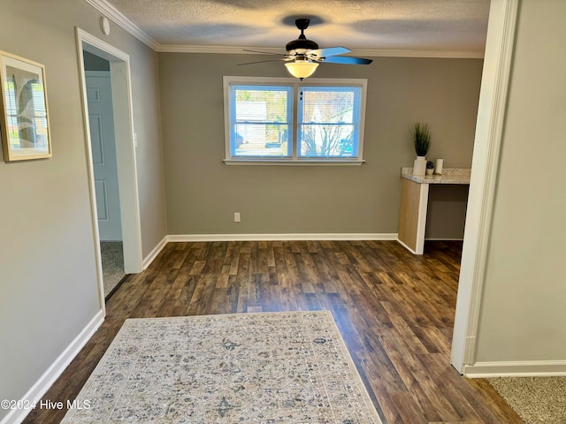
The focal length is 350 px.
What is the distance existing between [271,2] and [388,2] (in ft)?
2.92

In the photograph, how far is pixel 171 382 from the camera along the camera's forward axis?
2.03m

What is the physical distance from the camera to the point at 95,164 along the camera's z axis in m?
4.57

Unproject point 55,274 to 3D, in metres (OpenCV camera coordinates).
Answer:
(-1.38, 0.38, 2.14)

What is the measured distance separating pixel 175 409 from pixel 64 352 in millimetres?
903

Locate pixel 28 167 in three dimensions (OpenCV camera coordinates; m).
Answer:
(-1.35, -0.24, 1.87)

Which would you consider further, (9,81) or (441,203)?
(441,203)

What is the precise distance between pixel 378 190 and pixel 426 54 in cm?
180

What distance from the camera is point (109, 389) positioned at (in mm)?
1968

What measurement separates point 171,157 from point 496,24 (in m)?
3.76

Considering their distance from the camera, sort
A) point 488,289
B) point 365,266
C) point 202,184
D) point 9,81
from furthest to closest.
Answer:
point 202,184 → point 365,266 → point 488,289 → point 9,81

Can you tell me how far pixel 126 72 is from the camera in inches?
129

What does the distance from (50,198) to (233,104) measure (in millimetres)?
2824

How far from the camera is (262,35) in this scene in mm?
3707

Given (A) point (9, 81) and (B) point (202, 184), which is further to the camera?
(B) point (202, 184)

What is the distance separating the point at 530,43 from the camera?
1.81 metres

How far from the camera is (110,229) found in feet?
15.5

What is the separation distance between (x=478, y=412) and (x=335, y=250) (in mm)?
2711

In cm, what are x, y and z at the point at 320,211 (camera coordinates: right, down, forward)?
(51, -1, 482)

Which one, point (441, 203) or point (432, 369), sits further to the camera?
point (441, 203)

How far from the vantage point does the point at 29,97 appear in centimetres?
187

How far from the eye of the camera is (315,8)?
111 inches

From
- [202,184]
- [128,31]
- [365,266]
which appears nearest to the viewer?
[128,31]
